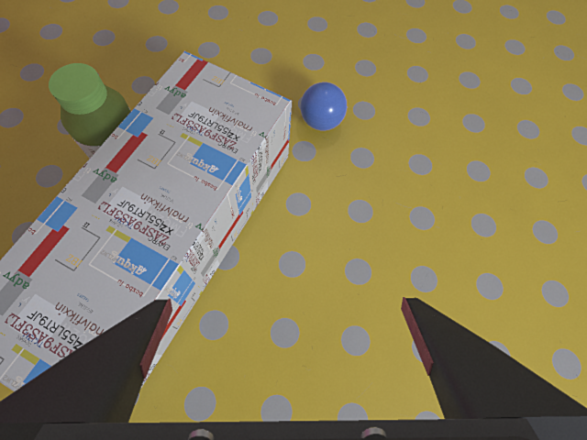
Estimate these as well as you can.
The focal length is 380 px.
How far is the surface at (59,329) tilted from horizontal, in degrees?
Around 0 degrees

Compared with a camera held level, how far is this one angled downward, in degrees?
Around 67 degrees

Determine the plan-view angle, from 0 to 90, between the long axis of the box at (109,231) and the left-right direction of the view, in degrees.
Around 62 degrees

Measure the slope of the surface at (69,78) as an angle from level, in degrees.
Around 0 degrees

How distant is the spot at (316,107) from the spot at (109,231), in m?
Around 0.19 m

